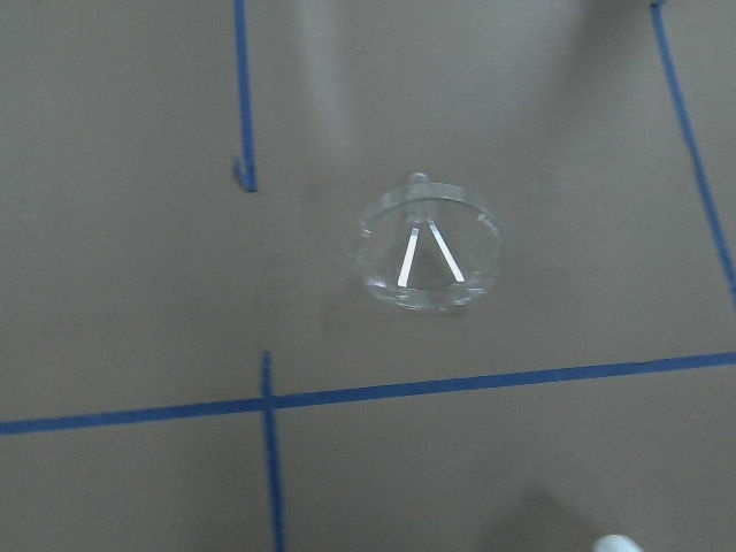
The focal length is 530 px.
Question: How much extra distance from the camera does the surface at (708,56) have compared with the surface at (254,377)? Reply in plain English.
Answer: The difference in camera distance, the surface at (708,56) minus the surface at (254,377), is 8.8 cm.

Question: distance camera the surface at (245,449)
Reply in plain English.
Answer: Seen from the camera, the surface at (245,449) lies at a depth of 39.9 cm.

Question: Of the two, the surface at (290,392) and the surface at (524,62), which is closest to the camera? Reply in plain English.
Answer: Checking the surface at (290,392) against the surface at (524,62), the one with less depth is the surface at (290,392).

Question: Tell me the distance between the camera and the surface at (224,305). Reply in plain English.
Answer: The depth of the surface at (224,305) is 42.2 cm.

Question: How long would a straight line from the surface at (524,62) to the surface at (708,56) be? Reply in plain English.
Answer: From the surface at (524,62) to the surface at (708,56) it is 17.9 cm.

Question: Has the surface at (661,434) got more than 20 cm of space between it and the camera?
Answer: yes

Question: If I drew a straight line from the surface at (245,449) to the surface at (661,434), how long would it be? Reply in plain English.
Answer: distance from the surface at (245,449) to the surface at (661,434) is roughly 32.4 cm

